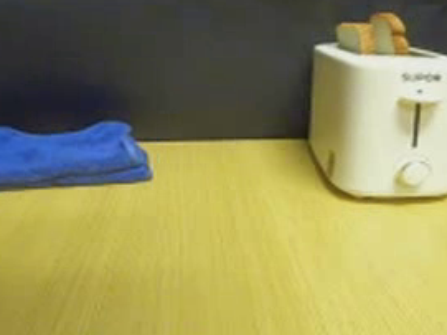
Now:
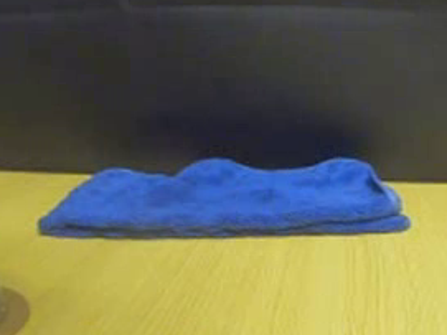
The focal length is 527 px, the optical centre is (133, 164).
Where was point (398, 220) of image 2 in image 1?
[141, 171]
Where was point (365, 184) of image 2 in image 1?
[118, 141]
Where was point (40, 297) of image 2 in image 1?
out of view
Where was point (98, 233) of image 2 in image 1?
out of view
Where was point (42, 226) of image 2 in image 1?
out of view
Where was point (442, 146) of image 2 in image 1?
[195, 106]
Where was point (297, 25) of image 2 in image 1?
[50, 7]
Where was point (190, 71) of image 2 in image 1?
out of view
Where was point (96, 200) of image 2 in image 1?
out of view
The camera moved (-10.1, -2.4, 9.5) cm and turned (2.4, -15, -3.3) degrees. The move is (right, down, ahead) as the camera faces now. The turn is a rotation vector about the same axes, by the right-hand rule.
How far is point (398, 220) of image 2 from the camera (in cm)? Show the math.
Same point in image 1: (141, 171)
Lens distortion: too large to triangulate
Depth ≈ 46.3 cm
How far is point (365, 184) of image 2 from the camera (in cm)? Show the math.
Same point in image 1: (118, 141)
Lens distortion: too large to triangulate
Depth ≈ 53.0 cm
